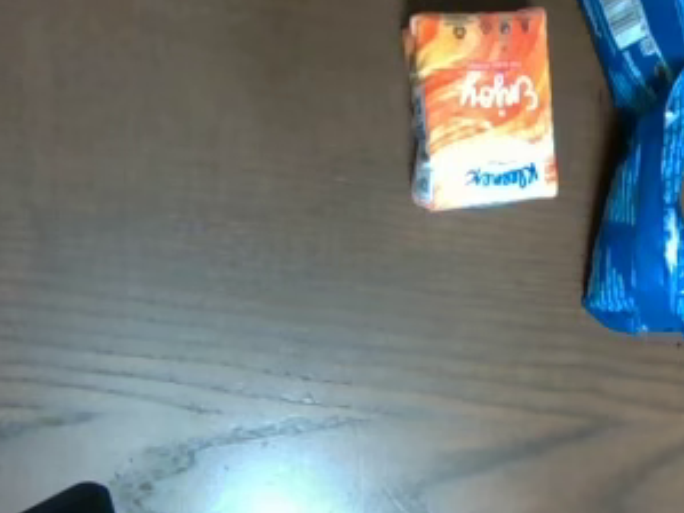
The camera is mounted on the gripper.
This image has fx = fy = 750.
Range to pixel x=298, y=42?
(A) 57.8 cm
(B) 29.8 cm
B
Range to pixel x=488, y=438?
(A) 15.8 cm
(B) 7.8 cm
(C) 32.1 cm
C
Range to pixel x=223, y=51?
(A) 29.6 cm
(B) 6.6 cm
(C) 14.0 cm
A
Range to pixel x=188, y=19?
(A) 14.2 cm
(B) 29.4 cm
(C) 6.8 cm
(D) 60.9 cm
B
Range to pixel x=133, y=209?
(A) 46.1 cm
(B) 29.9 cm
B
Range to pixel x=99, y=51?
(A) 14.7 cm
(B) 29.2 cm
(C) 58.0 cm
B
